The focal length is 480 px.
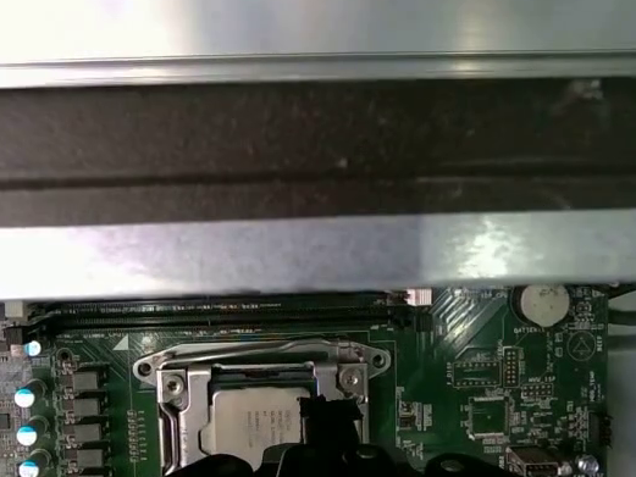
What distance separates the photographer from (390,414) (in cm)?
19.9

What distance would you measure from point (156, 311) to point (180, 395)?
34 millimetres

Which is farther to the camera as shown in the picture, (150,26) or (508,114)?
(150,26)

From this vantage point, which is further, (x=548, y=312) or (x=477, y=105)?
(x=548, y=312)

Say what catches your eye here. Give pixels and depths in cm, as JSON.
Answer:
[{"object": "cpu", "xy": [253, 425], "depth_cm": 18.8}, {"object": "cover", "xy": [264, 367], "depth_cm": 19.1}]

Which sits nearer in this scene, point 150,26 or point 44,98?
point 44,98

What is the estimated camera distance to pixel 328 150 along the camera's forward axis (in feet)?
0.137

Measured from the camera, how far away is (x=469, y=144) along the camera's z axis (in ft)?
0.140

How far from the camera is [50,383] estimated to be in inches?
7.44

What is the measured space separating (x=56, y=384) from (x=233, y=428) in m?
0.074

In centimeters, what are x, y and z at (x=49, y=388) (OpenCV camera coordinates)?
(-10.8, 6.0, 18.9)

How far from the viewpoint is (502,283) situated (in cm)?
4.6

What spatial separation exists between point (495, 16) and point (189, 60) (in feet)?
0.447

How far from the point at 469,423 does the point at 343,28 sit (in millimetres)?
177

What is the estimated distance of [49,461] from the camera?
0.191 meters

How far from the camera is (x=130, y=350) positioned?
0.190 metres

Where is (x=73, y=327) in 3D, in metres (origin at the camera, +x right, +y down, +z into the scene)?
(-0.097, 0.035, 0.187)

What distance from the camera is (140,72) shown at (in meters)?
0.208
